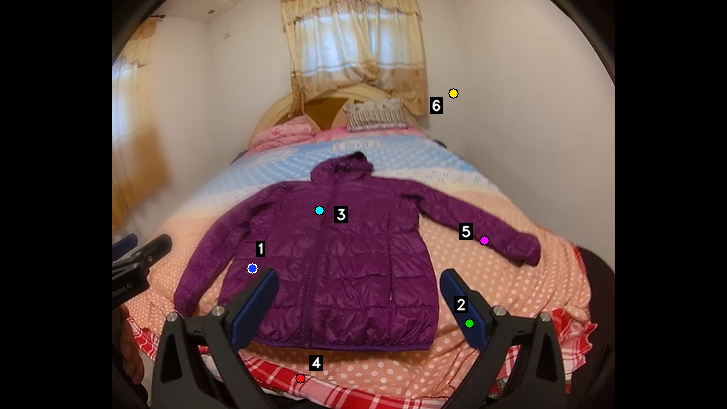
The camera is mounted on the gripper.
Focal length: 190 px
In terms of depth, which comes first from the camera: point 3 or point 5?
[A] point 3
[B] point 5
[B] point 5
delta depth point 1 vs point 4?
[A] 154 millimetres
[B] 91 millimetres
[A] 154 millimetres
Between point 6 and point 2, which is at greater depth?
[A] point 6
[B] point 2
[A] point 6
